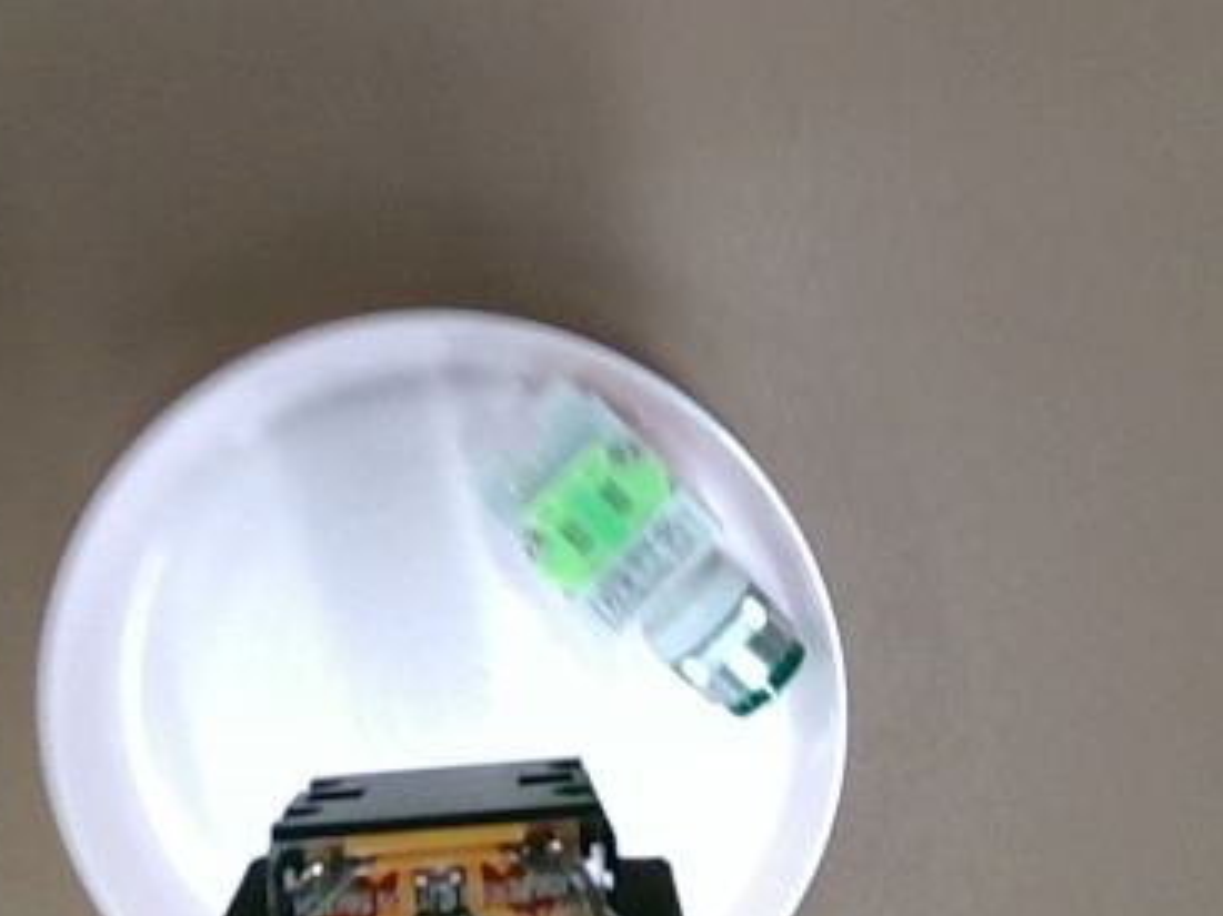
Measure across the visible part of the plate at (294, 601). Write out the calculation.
Real size: about 18.2 cm
Opposite edges: (44, 649), (837, 644)
Apparent size = sqrt((837 - 44)^2 + (649 - 644)^2) = 793 px
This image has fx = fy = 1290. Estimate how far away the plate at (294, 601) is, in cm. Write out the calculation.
Distance = focal length * real size / apparent size = 1290 * 18.2 / 793 = 29.6 cm
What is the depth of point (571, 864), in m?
0.134
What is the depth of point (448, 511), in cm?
30.4
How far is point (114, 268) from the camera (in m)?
0.304
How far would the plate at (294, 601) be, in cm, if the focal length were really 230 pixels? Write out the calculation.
Distance = focal length * real size / apparent size = 230 * 18.2 / 793 = 5.3 cm
